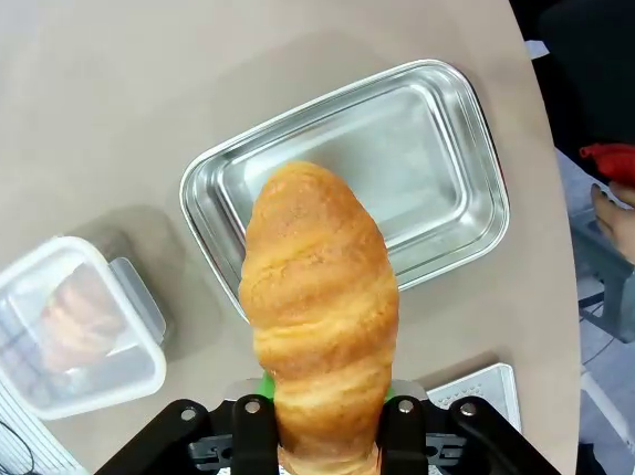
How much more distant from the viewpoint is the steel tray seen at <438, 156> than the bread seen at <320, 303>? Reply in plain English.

The gap is 17.0 cm.

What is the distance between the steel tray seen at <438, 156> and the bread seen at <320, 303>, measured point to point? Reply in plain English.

Best guess: 20.4 cm.

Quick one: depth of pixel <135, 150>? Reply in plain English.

Looks like 27.2 cm.

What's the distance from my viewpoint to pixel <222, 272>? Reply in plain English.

Somewhere near 25.0 cm.

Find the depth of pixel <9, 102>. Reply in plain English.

Somewhere near 25.4 cm.

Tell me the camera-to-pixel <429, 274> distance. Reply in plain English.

24.4 cm, roughly.

